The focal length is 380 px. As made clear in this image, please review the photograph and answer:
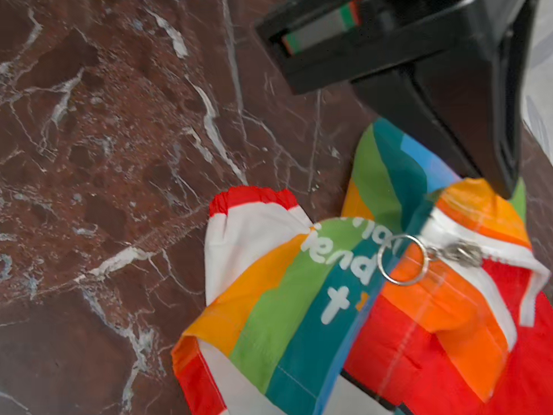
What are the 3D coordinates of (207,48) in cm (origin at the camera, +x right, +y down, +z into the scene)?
(-6.8, -14.6, 39.4)

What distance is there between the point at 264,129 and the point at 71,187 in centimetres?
17.5

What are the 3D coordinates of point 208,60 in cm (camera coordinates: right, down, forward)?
(-6.6, -13.4, 38.9)

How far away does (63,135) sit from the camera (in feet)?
1.007

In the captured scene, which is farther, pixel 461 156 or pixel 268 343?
pixel 268 343

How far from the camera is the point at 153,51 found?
36.8 centimetres

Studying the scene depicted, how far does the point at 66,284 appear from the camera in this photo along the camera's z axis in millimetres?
266

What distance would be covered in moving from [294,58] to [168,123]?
0.235 m

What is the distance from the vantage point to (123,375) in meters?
0.257

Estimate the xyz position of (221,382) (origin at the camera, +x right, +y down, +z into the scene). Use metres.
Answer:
(-0.036, 0.107, 0.246)

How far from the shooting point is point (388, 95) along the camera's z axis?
4.93 inches

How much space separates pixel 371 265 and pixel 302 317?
0.244 feet

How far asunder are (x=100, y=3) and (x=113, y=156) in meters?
0.149

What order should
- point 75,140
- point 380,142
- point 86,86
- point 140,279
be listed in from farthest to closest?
point 380,142 > point 86,86 > point 75,140 > point 140,279

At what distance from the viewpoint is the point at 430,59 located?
0.107 m

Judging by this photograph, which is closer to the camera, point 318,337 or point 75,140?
point 318,337

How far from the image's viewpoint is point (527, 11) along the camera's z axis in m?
0.129

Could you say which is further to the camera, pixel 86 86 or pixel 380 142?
pixel 380 142

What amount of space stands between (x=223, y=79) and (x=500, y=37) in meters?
0.315

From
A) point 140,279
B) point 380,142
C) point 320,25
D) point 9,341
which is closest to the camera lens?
point 320,25

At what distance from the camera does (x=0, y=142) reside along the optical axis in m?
0.288

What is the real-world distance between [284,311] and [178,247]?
97 mm

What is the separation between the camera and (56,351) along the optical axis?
0.818ft
